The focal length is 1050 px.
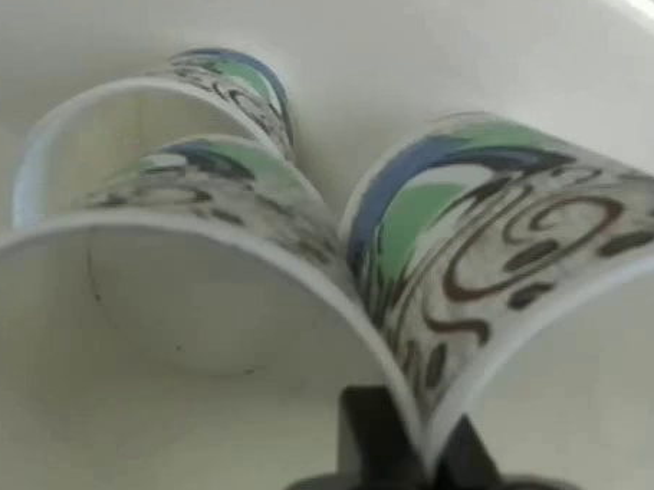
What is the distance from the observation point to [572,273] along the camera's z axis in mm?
156

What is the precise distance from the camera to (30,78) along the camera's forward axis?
408 millimetres

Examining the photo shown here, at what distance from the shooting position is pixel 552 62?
392mm

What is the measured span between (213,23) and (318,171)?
0.069 metres

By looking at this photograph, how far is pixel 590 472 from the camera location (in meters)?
0.218

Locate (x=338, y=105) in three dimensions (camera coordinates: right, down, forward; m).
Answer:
(0.003, -0.052, 0.403)

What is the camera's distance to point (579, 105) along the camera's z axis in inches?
15.63

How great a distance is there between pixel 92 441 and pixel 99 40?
214 mm

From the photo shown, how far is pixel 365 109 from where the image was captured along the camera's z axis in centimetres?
40.3

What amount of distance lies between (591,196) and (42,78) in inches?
10.97

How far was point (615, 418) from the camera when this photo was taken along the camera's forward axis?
0.712 ft

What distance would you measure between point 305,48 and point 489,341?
0.260 m

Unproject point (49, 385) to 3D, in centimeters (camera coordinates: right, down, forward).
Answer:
(-6.1, 3.1, 22.4)

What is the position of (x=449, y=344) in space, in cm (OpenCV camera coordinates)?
(1.8, 1.5, 16.4)

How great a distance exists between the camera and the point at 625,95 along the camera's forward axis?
1.294ft

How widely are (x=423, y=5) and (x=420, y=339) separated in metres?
0.232

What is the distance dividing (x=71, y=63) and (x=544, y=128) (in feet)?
0.588

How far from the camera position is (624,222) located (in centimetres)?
16.6
